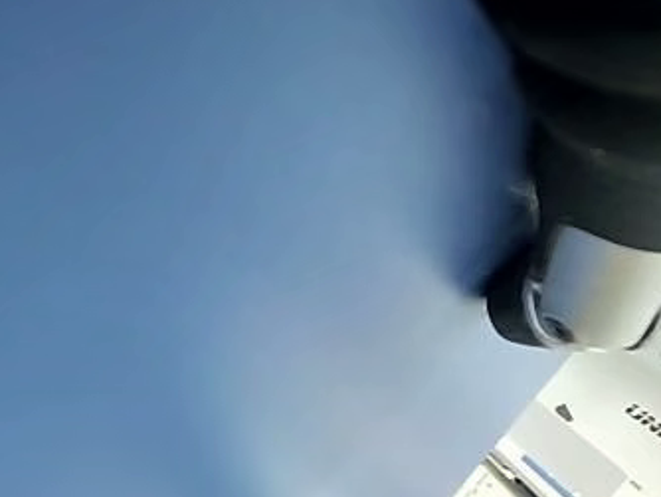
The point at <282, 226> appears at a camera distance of 7.7 cm.
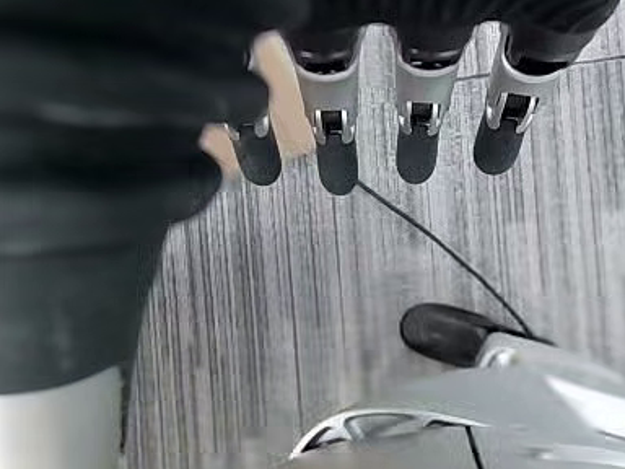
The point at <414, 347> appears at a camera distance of 60.8 cm.
